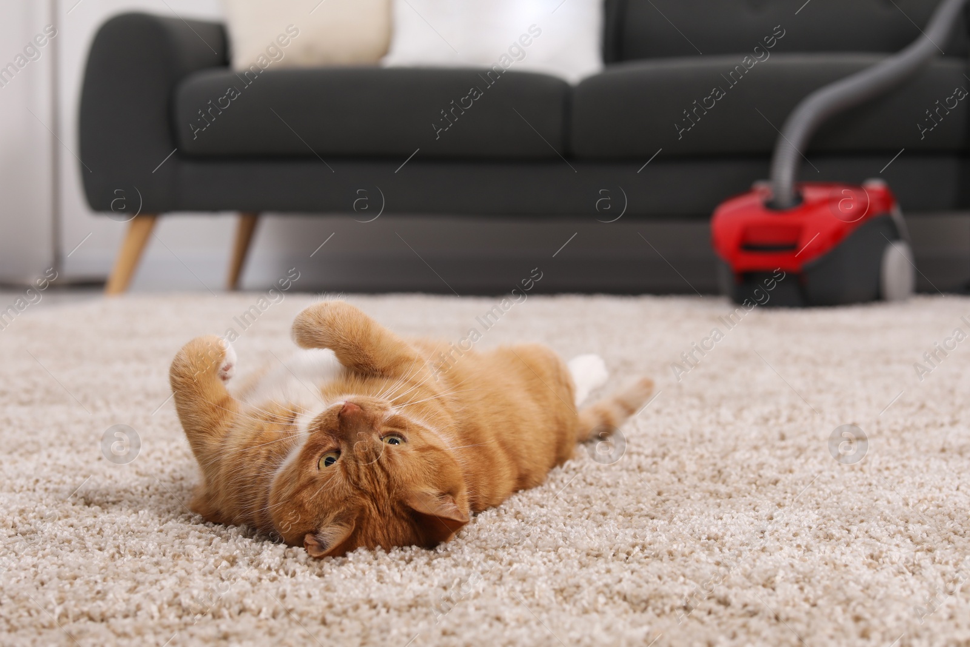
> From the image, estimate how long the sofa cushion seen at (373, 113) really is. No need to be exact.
Around 0.7 m
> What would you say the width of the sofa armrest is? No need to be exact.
Around 0.2 m
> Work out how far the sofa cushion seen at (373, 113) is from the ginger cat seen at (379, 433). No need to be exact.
Around 1.3 m
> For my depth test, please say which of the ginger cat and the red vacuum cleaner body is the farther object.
The red vacuum cleaner body
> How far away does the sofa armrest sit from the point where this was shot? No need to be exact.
Around 2.2 m
